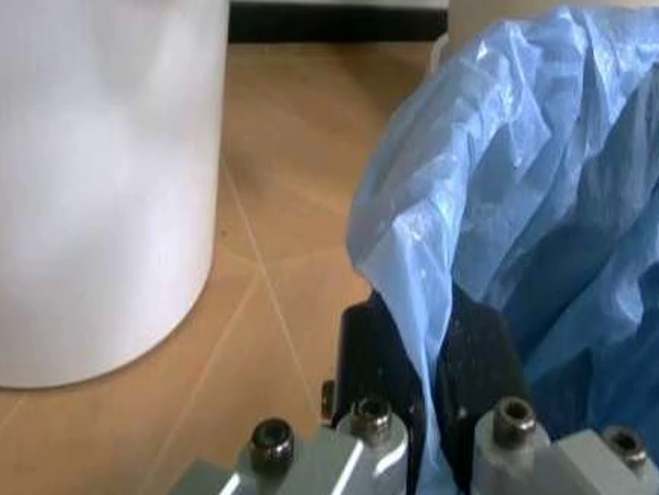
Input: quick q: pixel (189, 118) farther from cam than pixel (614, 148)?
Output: Yep.
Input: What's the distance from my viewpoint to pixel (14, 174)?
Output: 38.5 centimetres.
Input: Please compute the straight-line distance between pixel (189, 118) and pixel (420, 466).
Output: 41.4 centimetres.
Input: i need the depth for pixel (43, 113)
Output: 36.8 centimetres.
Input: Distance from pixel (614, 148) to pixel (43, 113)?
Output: 36.5 centimetres.
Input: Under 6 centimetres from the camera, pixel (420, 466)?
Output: Nope.
